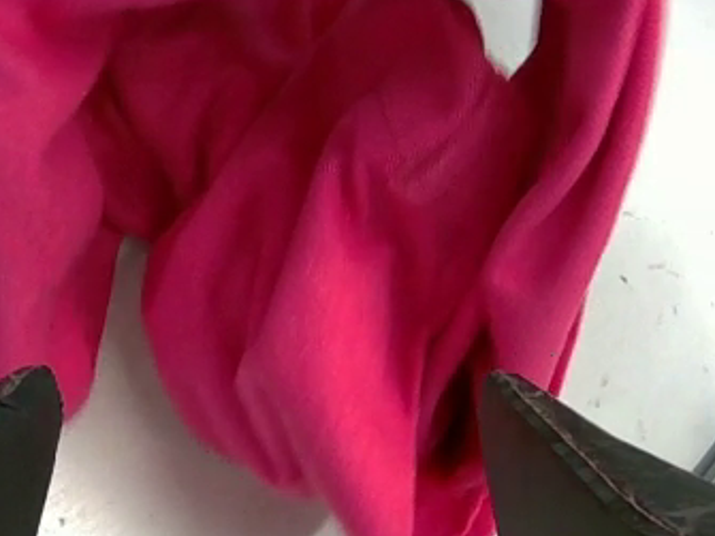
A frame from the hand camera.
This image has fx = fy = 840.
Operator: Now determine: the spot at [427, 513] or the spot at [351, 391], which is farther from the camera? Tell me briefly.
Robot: The spot at [427, 513] is deeper.
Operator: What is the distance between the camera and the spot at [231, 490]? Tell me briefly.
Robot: That's 369 mm.
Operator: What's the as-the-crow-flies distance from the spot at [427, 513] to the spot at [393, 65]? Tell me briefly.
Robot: roughly 167 mm
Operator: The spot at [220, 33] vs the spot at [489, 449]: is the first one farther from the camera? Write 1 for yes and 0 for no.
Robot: 1
